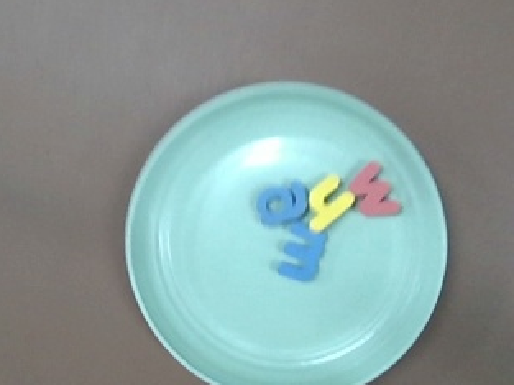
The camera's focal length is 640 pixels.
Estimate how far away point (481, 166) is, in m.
0.404
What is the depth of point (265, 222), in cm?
40.9
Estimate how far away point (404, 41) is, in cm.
40.4
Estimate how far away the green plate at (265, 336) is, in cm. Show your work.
True size ≈ 19.8 cm
Opposite edges: (127, 243), (445, 243)
Size in the image = 445 - 127 = 318 px
Distance = focal length * true size / size in the image = 640 * 19.8 / 318 = 39.8 cm
